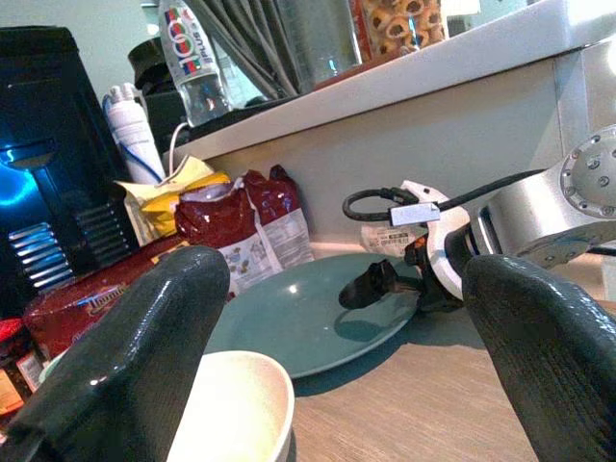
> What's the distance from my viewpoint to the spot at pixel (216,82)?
That's 70.8 cm.
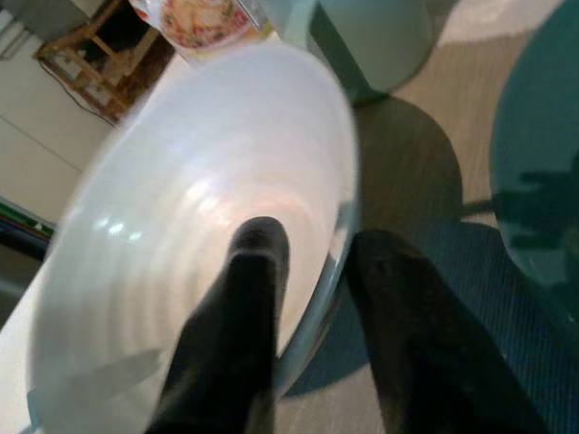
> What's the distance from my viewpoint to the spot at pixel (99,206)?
That's 19.6 cm.
